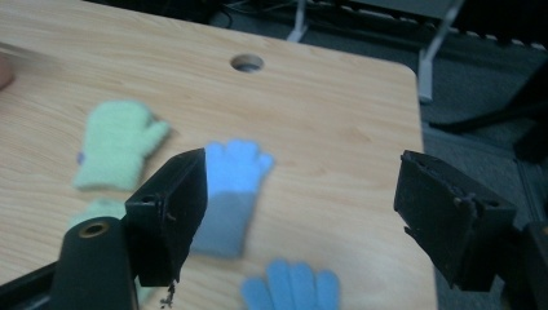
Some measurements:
Which way sideways should the plain green mitten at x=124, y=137 move so that it sits halfway across the photo horizontally?
right
i want the plain green mitten at x=124, y=137 where the glove at x=301, y=291 is. how far left/right, up/down and forward/back in camera terms?
right by 171 mm, down by 121 mm and back by 71 mm
With fingers that open to 90 mm, is the plain green mitten too wide for the gripper to close around it?
no
